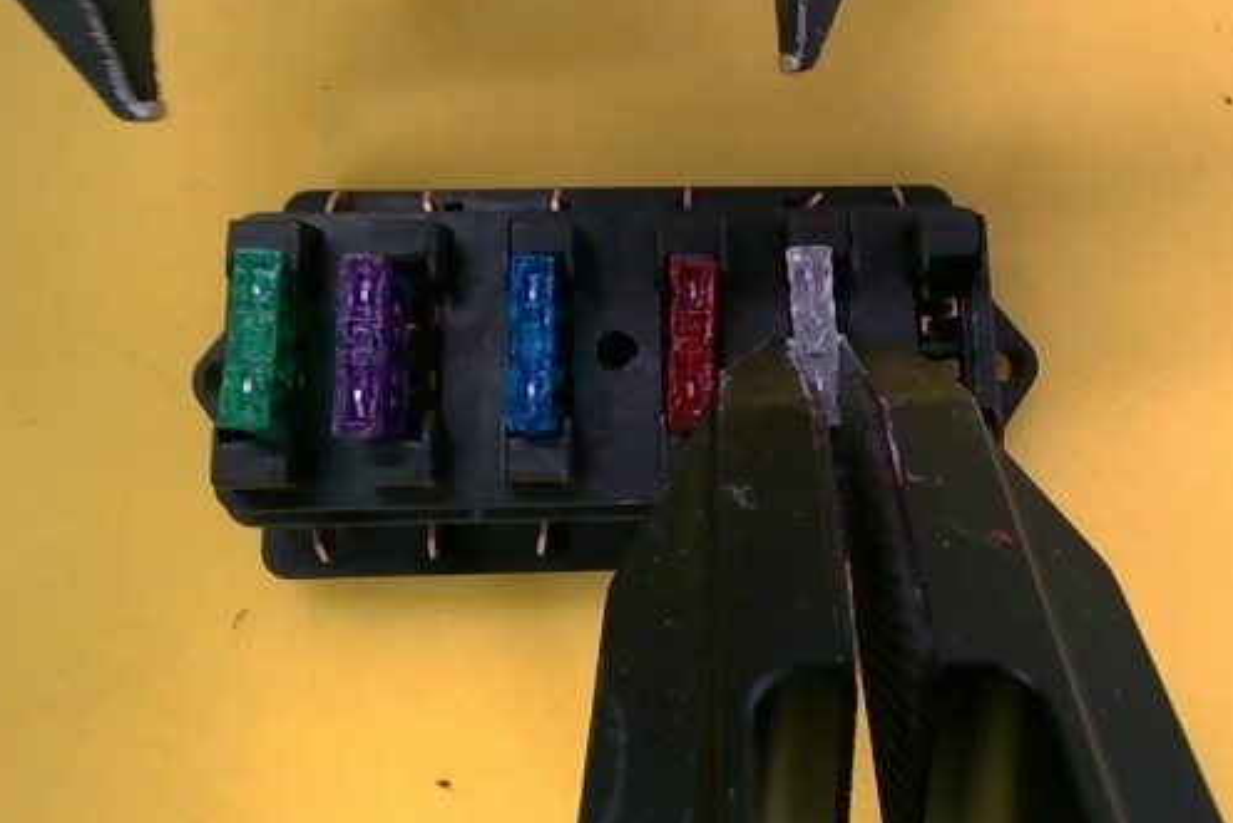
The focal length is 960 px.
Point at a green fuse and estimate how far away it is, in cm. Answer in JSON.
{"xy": [262, 317], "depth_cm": 11.0}
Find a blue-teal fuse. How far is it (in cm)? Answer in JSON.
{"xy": [530, 272], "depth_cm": 11.5}
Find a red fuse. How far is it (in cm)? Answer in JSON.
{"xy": [692, 272], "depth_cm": 11.6}
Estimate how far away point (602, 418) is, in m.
0.117
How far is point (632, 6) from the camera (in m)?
0.147
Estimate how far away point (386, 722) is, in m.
0.126
